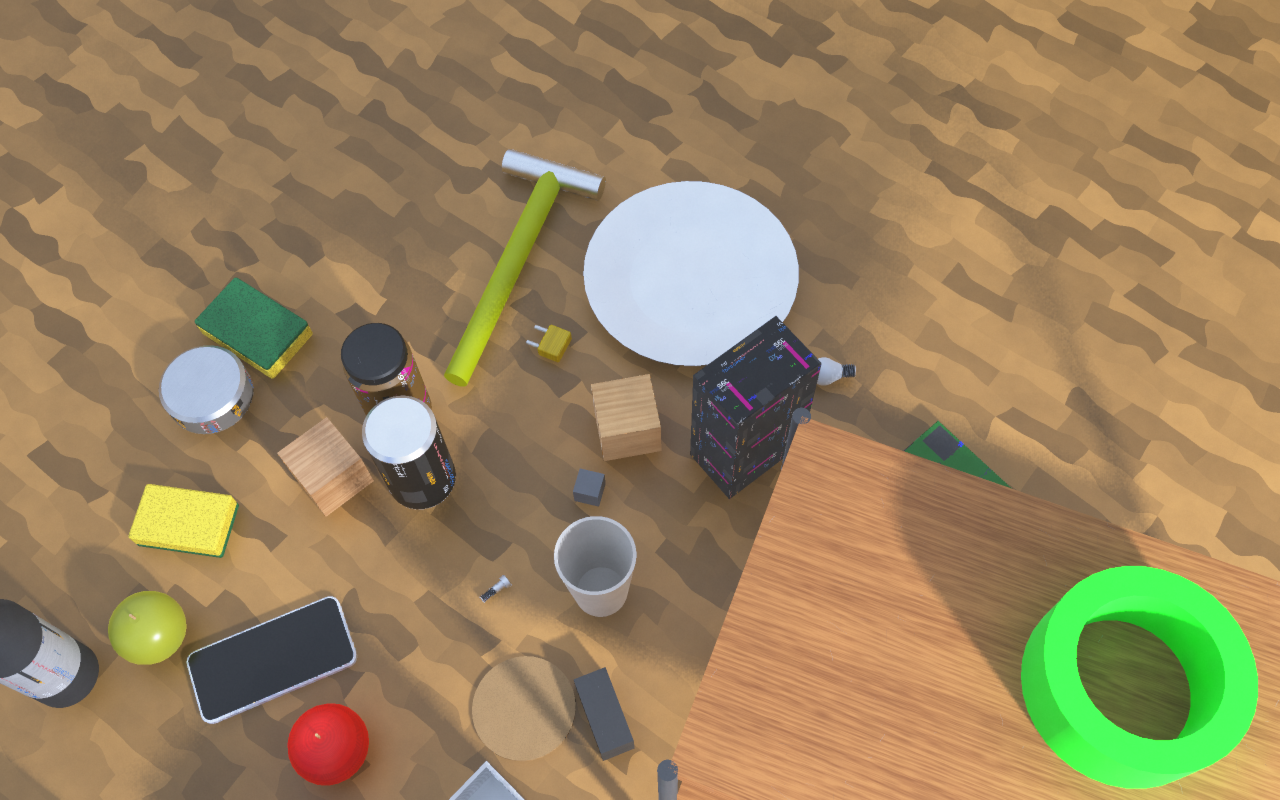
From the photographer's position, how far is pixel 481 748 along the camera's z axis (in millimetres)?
1110

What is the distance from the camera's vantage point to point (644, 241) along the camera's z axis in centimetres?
132.8

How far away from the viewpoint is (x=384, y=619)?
3.812 ft

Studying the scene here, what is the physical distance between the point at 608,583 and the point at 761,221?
419 millimetres

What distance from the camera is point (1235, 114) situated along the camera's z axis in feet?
4.558

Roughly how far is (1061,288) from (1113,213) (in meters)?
0.114

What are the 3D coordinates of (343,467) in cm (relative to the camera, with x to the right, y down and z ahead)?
(-27.5, 6.3, 116.7)

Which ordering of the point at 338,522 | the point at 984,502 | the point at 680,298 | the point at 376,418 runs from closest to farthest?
the point at 984,502, the point at 376,418, the point at 338,522, the point at 680,298

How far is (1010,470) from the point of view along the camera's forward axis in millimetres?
1213

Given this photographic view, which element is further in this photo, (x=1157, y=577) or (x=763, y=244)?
(x=763, y=244)

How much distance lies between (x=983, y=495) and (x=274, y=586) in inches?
27.72

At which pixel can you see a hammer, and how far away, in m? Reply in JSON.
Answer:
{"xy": [518, 249], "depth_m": 1.304}

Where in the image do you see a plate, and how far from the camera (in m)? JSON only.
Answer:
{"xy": [689, 271], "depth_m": 1.312}

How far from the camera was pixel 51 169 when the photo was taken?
54.72 inches

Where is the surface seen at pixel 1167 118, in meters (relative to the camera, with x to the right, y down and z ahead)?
(0.582, -0.310, 1.389)

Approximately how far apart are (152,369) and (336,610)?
33.5 cm

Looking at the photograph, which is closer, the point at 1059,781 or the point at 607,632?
the point at 1059,781

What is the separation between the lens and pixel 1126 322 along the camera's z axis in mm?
1280

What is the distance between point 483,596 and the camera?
1160 millimetres
